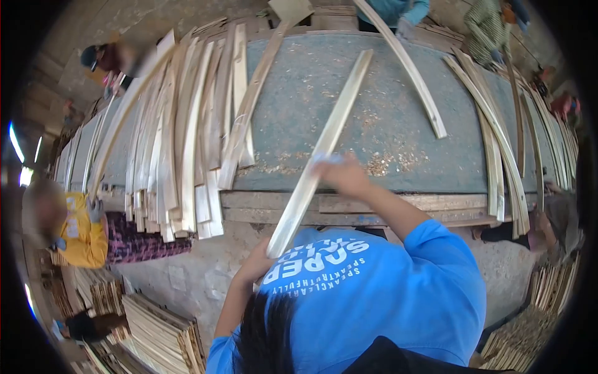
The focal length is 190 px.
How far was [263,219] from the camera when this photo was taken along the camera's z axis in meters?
0.642

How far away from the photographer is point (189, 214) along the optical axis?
1.891 ft

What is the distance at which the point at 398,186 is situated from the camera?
0.555m

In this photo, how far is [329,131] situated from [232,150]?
1.116 ft

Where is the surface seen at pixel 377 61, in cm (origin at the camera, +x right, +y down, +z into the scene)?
(35.8, -56.4, 67.7)

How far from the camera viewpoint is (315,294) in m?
0.225

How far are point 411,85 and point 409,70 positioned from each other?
0.317 ft

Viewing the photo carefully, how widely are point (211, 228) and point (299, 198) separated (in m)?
0.363

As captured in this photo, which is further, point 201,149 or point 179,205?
point 201,149

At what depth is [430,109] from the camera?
21.88 inches

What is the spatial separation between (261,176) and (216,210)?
7.88 inches

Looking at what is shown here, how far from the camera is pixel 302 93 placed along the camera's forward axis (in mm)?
681

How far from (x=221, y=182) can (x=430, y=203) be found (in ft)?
2.368

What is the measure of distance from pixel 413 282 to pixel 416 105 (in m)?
0.711

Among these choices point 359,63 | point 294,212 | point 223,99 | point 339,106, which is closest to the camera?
point 294,212

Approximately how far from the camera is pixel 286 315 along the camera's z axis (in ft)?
0.648

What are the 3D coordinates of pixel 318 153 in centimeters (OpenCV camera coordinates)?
(5.2, -8.9, 50.2)

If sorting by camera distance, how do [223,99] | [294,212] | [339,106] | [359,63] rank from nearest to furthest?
[294,212] < [339,106] < [359,63] < [223,99]

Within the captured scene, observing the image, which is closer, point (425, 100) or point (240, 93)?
point (425, 100)

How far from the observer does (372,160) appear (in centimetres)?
60.0

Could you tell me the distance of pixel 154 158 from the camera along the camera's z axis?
24.31 inches

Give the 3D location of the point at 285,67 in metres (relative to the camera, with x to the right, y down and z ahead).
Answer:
(-0.054, -0.515, 0.717)
